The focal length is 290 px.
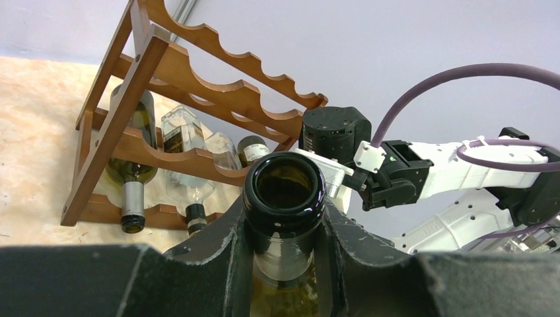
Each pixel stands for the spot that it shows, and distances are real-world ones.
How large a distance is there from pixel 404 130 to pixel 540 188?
1.197 ft

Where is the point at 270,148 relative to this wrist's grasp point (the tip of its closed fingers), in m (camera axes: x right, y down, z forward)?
(-0.037, -0.046, 0.598)

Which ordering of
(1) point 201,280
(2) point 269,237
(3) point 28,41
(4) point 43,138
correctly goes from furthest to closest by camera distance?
(3) point 28,41, (4) point 43,138, (2) point 269,237, (1) point 201,280

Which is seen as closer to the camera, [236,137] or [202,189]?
[202,189]

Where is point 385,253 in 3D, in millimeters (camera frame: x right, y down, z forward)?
(24, 23, 68)

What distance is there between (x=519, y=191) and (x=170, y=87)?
1.884 feet

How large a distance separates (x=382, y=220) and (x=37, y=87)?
2.722 ft

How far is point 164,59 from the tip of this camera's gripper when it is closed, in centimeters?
20.9

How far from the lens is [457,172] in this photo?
1.165 ft

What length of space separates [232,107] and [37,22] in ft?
1.608

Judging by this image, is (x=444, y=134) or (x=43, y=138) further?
(x=444, y=134)

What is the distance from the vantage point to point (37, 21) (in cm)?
53.6

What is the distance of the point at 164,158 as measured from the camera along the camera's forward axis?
0.356 m

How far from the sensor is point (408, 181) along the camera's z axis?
325 millimetres

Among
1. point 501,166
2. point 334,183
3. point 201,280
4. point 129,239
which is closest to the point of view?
point 201,280

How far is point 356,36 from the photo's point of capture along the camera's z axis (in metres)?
0.703

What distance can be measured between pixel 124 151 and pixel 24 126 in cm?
23.2

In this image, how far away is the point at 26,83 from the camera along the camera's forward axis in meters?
0.490

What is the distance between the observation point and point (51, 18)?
551 mm

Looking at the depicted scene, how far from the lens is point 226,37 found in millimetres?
791

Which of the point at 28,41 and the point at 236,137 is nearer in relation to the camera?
the point at 28,41

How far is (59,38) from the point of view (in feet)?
1.929

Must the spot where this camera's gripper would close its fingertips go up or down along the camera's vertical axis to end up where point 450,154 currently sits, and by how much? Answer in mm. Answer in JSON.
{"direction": "up", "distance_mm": 25}

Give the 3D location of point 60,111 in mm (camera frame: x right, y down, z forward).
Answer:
(-389, -81, 489)

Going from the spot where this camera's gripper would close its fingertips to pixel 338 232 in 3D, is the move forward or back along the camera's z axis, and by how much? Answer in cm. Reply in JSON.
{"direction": "back", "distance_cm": 6.1}

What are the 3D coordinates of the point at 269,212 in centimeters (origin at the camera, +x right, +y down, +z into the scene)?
(-0.5, 1.7, 9.1)

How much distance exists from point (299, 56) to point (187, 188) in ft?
1.493
